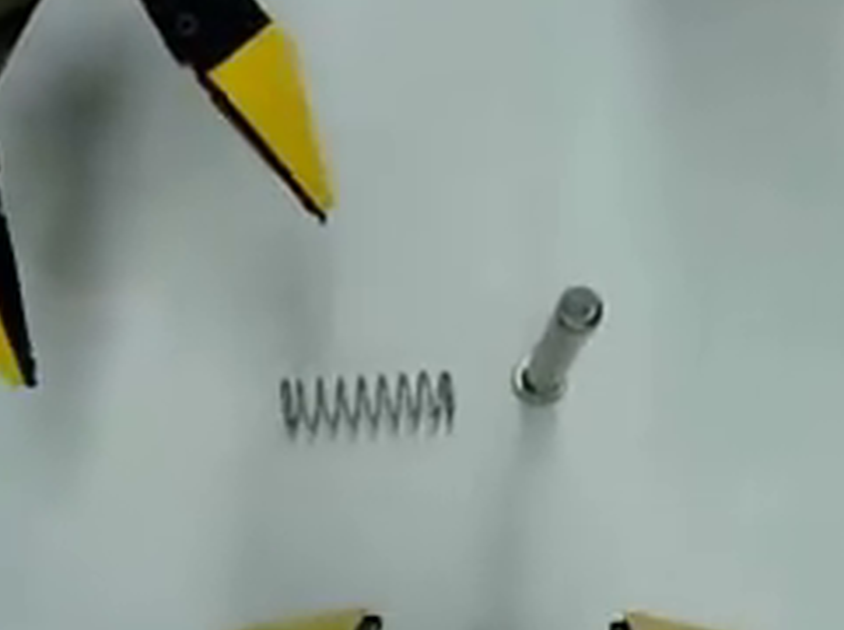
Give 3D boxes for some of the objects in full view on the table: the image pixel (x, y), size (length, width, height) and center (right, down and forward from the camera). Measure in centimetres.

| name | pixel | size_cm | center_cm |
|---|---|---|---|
| metal pin | [541, 379] | [1.4, 1.2, 5.9] | [3.6, 1.2, 20.4] |

